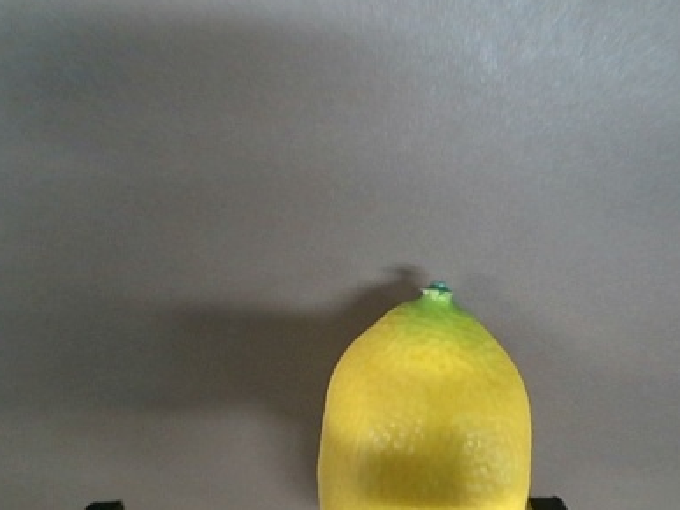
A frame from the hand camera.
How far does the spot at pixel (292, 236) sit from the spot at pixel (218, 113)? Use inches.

~1.7 inches

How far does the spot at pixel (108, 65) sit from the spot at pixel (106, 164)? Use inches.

~1.1 inches

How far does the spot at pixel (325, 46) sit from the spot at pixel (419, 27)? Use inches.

~1.1 inches

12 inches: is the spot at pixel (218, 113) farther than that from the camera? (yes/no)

no

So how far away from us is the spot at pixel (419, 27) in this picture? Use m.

~0.198 meters

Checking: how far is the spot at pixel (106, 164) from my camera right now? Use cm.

~21.0 centimeters

